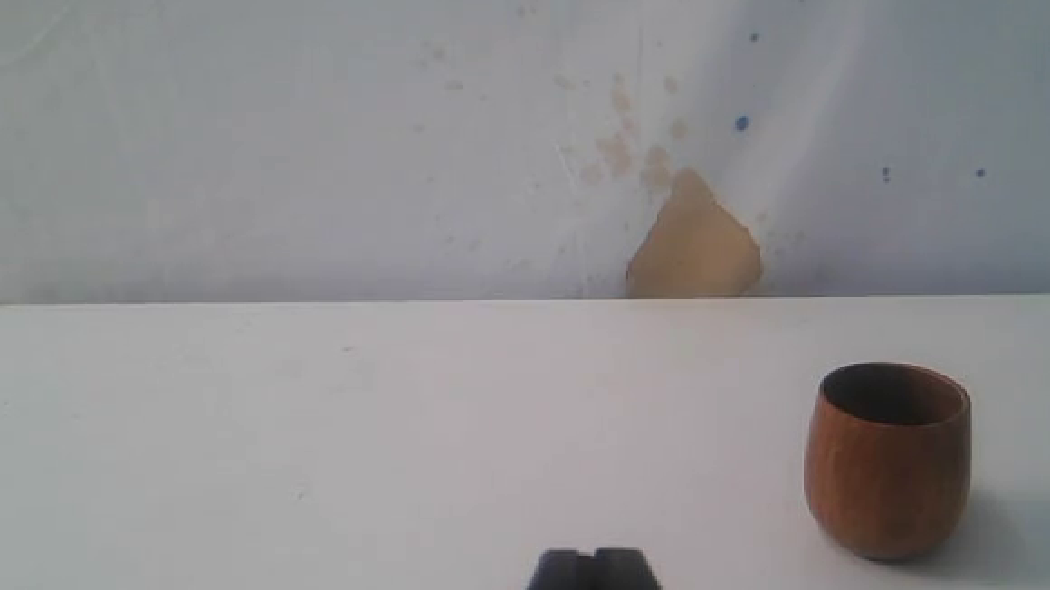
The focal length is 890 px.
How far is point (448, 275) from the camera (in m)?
0.733
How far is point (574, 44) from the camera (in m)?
0.617
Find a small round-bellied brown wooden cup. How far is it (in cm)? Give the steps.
Pixel: (887, 456)
Edge pixels: (887, 364), (887, 560)
Apparent size = 560 − 364 = 196 px
Physical size ≈ 9.1 cm
Distance from the camera = focal length × physical size / apparent size = 890 × 9.1 / 196 = 41.3 cm
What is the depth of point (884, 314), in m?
0.657
